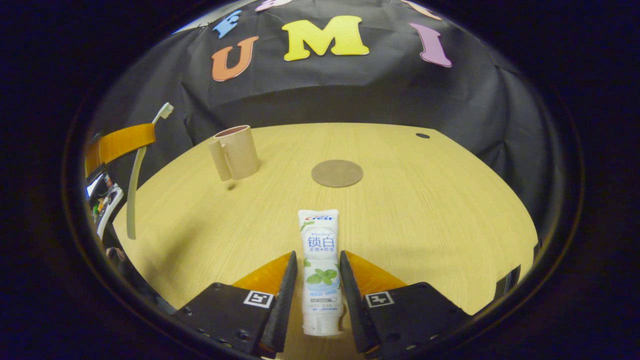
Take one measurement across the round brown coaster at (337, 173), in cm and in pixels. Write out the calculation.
Physical span ~ 9.6 cm
Opposite edges: (311, 173), (363, 173)
Span in pixels = 363 - 311 = 52 px
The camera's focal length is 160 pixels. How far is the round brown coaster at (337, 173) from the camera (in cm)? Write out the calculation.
Depth = focal length * physical span / span in pixels = 160 * 9.6 / 52 = 29.5 cm
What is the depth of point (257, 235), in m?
0.185
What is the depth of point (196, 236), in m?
0.179
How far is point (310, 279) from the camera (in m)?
0.116
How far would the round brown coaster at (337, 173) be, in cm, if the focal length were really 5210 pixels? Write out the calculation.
Depth = focal length * physical span / span in pixels = 5210 * 9.6 / 52 = 961.8 cm
